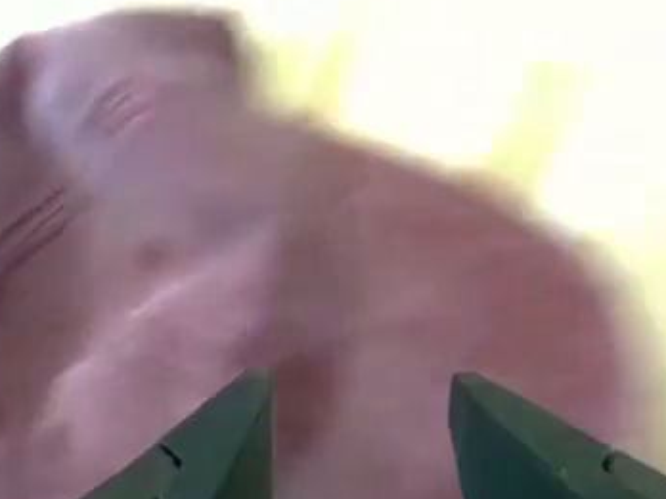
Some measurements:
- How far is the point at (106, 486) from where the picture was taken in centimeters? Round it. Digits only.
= 6
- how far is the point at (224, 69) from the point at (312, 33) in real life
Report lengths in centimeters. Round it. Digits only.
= 3
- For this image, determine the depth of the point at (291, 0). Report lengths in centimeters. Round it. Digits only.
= 24
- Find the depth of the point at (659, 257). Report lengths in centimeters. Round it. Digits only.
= 20
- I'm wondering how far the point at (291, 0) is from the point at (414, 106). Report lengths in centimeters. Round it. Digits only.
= 6
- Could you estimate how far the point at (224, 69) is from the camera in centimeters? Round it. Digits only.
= 23
